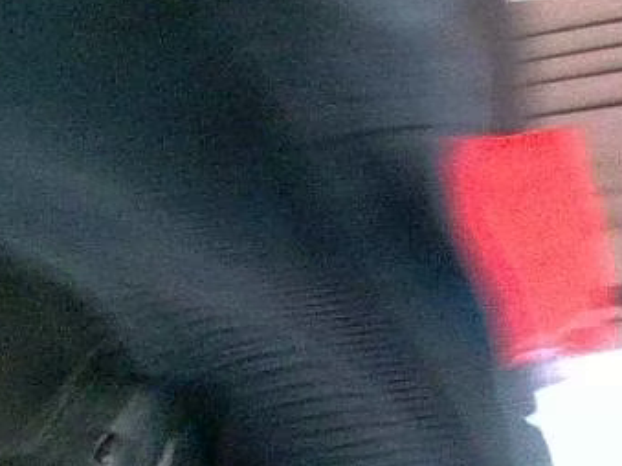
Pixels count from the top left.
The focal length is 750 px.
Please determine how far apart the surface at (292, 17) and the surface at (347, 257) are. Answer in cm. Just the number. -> 3.2
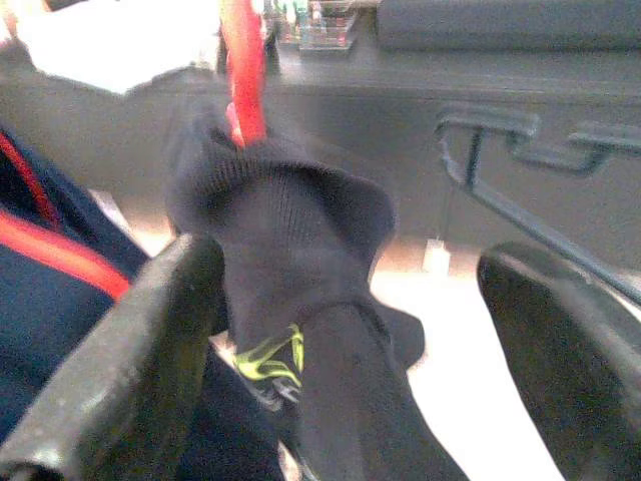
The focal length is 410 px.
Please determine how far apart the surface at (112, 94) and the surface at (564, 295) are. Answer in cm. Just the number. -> 95.6
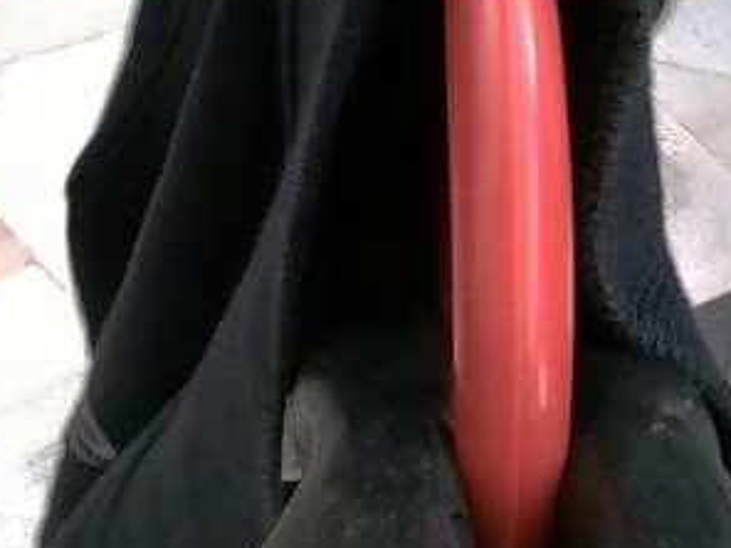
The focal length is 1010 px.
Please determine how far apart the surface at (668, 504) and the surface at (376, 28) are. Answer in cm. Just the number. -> 4.3
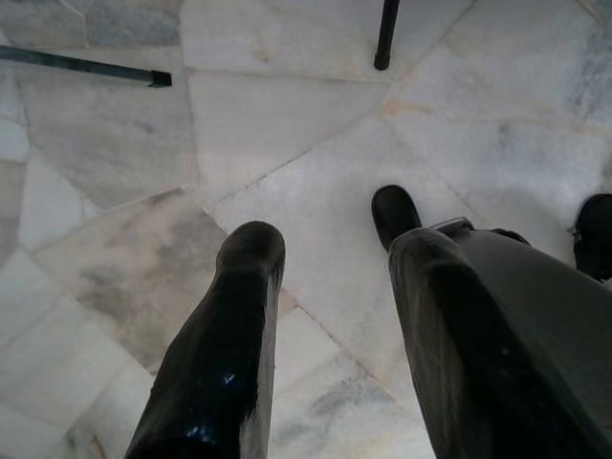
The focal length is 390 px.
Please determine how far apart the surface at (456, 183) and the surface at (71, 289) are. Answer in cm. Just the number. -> 71.8
